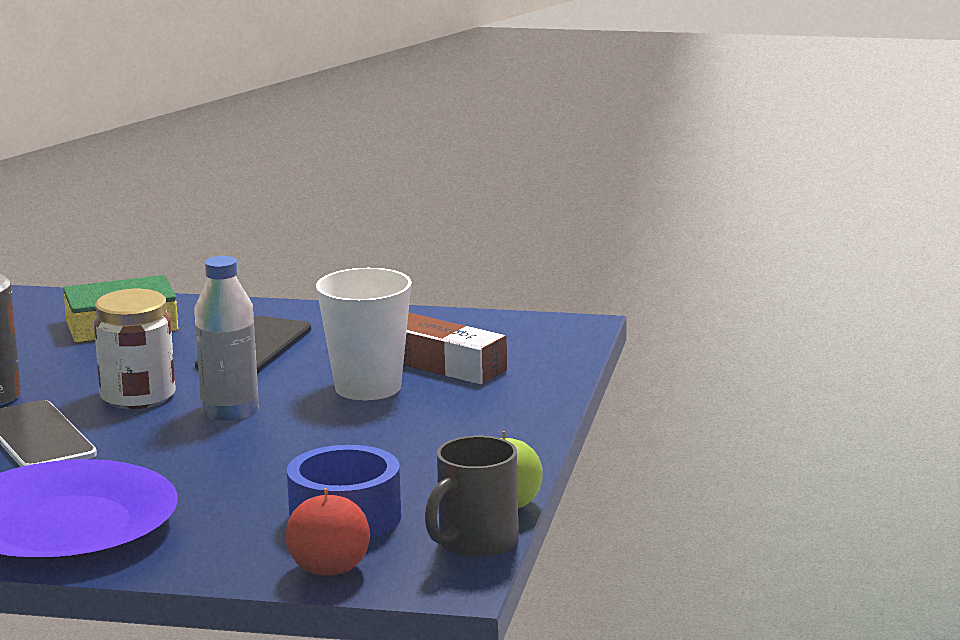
Query: Check: the phone located at (41, 434) nearer than 110 cm to camera? (Y/N)
Result: N.
Query: How far apart are the plate located at (79, 506) and the phone located at (41, 434) in real space, point to point? Give it in centimeters. Reply in plain English.
Result: They're about 16 cm apart.
Query: Which is nearer in depth, the spot at pixel (400, 54) or the spot at pixel (147, 495)? Reply in plain English.
Result: The spot at pixel (147, 495), it seems.
Query: What's the range from the camera to the plate located at (79, 506)? Give it in centimeters. Reply in plain English.
Result: 218 cm from the camera.
Query: Say the depth of the mug located at (475, 497). Give it in centimeters. Reply in plain English.
Result: It's about 206 cm away.
Query: Which is the closer of the two, the spot at pixel (333, 284) or the spot at pixel (955, 467)? Reply in plain English.
Result: Pretty sure it's the spot at pixel (333, 284).
Query: distance the mug located at (475, 497) and the spot at pixel (460, 339)
Give it in centimeters. Reply in plain English.
Result: It comes to 41 cm.
Query: camera to the spot at pixel (207, 287) distance pls
Give it in centimeters. Reply in plain English.
Result: Approximately 234 cm.
